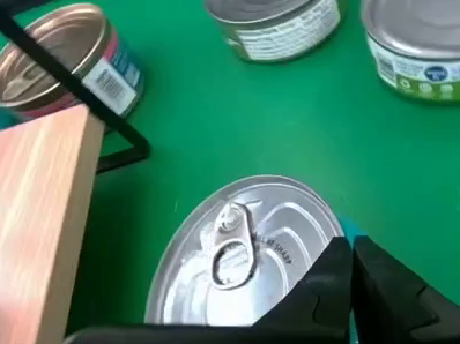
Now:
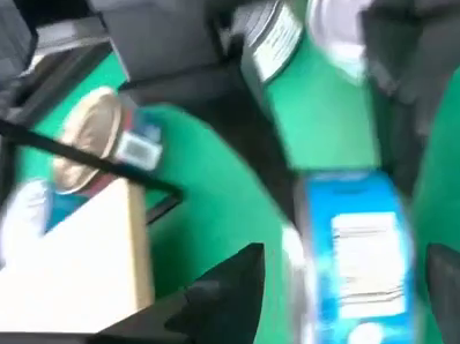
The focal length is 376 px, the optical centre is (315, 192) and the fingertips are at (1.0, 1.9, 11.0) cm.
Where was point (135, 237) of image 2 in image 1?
[80, 166]
